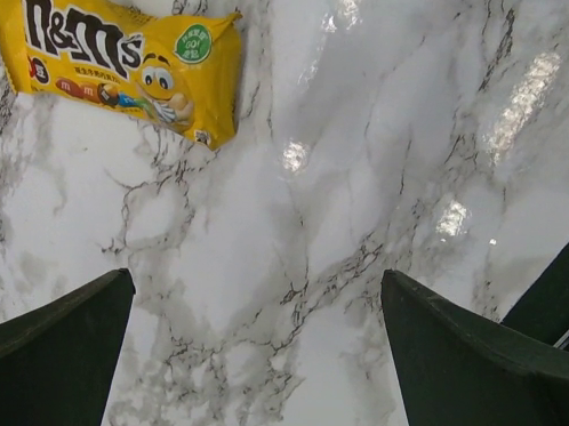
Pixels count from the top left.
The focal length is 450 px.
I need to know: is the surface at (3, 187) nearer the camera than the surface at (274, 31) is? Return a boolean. false
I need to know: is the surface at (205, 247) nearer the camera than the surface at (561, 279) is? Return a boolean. false
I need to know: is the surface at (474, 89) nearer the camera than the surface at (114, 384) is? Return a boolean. true
